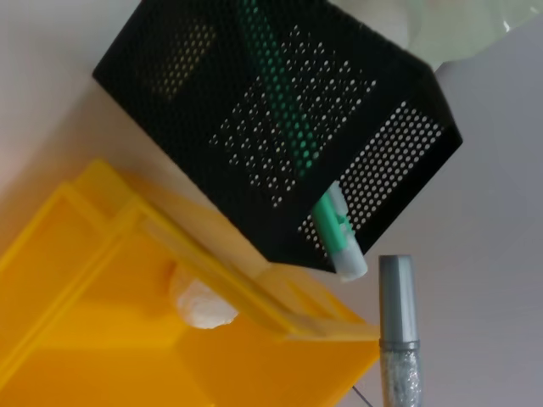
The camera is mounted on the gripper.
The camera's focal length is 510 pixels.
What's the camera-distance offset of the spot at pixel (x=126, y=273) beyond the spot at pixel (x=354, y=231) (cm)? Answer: 8.3
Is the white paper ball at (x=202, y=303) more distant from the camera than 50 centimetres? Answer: No
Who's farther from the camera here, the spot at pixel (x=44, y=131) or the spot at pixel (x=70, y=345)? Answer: spot at pixel (x=70, y=345)
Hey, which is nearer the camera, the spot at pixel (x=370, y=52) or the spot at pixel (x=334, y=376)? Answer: spot at pixel (x=370, y=52)
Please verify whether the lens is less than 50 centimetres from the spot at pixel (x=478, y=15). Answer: Yes
